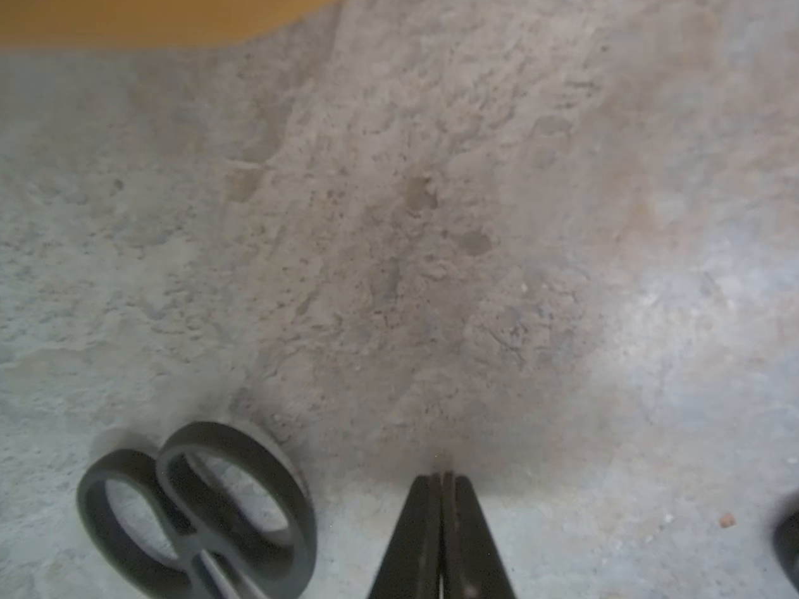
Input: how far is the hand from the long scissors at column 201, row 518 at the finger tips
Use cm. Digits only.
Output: 6.1
